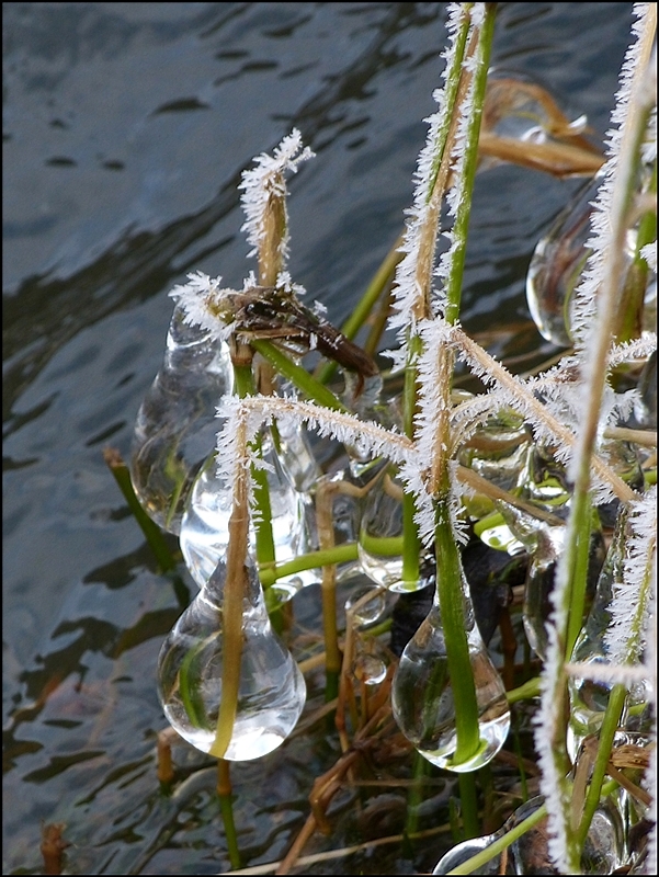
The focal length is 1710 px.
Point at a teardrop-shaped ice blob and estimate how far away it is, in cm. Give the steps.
Position in the image: (438, 695)
Edge pixels: (435, 594), (462, 772)
Apparent span = sqrt((462 - 435)^2 + (772 - 594)^2) = 180 px
Real span ≈ 3.3 cm
Depth = focal length * real span / apparent span = 1710 * 3.3 / 180 = 31.4 cm
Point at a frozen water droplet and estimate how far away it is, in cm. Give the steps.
Position in the image: (208, 664)
Edge pixels: (213, 572), (252, 756)
Apparent span = sqrt((252 - 213)^2 + (756 - 572)^2) = 188 px
Real span ≈ 3.4 cm
Depth = focal length * real span / apparent span = 1710 * 3.4 / 188 = 30.9 cm
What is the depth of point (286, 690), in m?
0.312
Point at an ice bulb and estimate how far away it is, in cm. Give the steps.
Position in the image: (178, 421)
Edge pixels: (156, 522), (200, 329)
Apparent span = sqrt((200 - 156)^2 + (522 - 329)^2) = 198 px
Real span ≈ 4.1 cm
Depth = focal length * real span / apparent span = 1710 * 4.1 / 198 = 35.4 cm
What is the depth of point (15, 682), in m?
0.470
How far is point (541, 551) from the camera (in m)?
0.339
